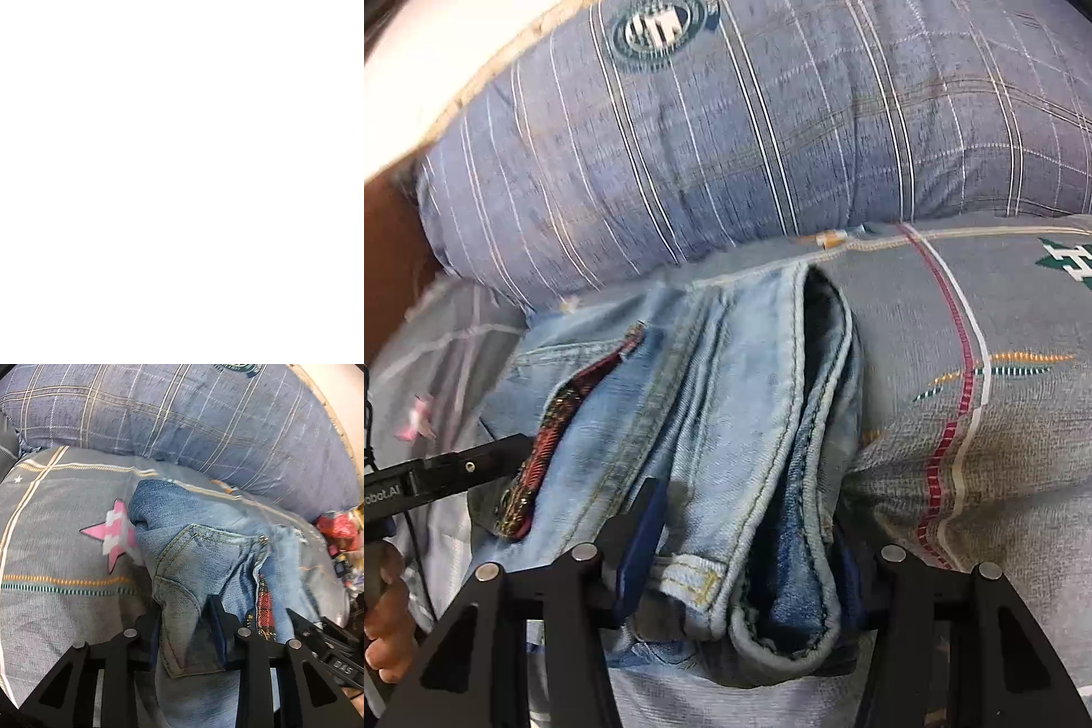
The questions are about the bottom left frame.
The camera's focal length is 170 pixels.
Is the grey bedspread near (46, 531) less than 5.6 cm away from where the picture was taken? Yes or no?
No
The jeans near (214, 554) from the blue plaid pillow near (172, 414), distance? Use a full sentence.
Measured in 3D, the distance from the jeans near (214, 554) to the blue plaid pillow near (172, 414) is 29.1 cm.
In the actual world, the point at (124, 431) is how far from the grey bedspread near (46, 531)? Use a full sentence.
Measured point to point, the point at (124, 431) and the grey bedspread near (46, 531) are 23.3 cm apart.
